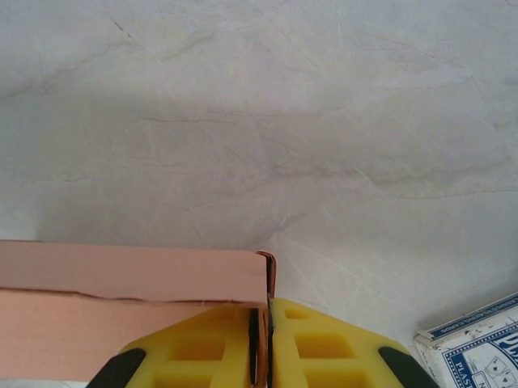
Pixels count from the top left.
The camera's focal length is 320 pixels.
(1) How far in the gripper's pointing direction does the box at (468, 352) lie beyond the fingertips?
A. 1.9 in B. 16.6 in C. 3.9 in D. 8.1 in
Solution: A. 1.9 in
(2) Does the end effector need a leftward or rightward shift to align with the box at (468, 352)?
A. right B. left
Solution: A. right
